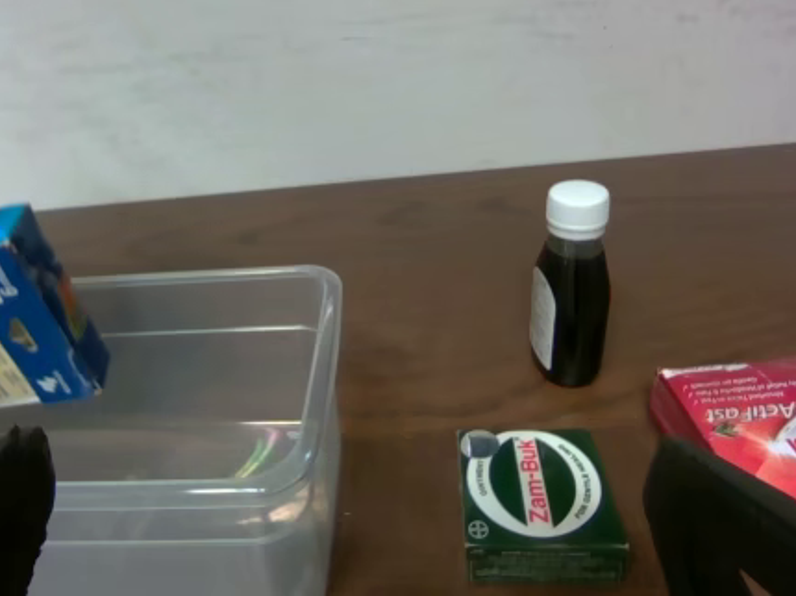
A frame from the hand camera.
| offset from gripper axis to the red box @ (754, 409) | Right 18.1 centimetres; down 10.1 centimetres. |
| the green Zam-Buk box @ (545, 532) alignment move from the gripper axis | Right 7.8 centimetres; down 12.6 centimetres. |
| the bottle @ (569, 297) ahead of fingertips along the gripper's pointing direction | 20.3 centimetres. |
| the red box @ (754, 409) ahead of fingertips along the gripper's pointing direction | 14.5 centimetres. |
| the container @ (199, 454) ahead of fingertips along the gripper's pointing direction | 18.1 centimetres. |
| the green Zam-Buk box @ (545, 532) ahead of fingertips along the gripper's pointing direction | 10.0 centimetres. |
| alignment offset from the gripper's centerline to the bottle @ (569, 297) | Right 11.3 centimetres; down 7.5 centimetres. |
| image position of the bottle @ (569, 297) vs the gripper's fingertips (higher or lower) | Higher. |
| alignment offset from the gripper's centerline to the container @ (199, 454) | Left 8.2 centimetres; down 16.0 centimetres. |
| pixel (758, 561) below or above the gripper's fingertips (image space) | Below. |
